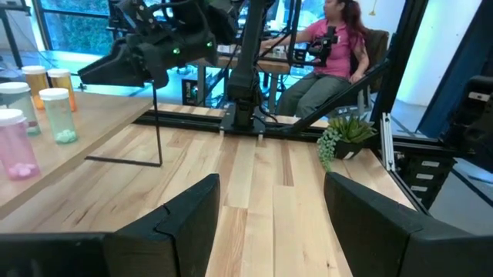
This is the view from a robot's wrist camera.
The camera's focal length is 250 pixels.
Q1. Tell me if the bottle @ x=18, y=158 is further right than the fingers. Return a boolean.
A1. False

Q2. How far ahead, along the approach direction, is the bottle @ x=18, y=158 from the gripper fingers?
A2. Around 115 millimeters to go.

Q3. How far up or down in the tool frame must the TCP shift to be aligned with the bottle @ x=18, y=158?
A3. Move 39 millimeters down.

